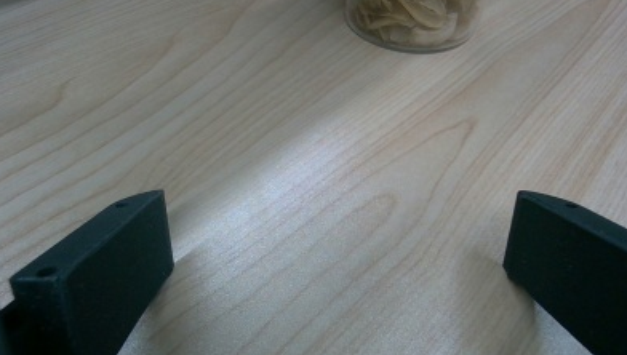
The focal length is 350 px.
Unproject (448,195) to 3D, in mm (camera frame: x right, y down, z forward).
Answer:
(47, 6, 121)

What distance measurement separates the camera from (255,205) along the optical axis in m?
0.12

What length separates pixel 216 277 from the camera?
0.332 feet

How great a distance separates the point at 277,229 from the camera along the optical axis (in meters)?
0.11

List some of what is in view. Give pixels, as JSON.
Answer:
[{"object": "jar", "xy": [416, 16]}]

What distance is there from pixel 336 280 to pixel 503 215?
6.1 centimetres

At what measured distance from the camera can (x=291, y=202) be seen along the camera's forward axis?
0.386 ft

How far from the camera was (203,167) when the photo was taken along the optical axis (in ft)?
0.41

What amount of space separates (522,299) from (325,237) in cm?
5.8

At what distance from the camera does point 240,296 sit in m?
0.10

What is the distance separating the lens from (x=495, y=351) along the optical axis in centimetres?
9.1

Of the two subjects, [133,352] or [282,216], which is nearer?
[133,352]

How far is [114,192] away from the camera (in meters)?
0.12

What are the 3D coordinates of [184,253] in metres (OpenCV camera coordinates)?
(-0.040, 0.023, 0.106)

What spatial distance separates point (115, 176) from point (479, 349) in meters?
0.13
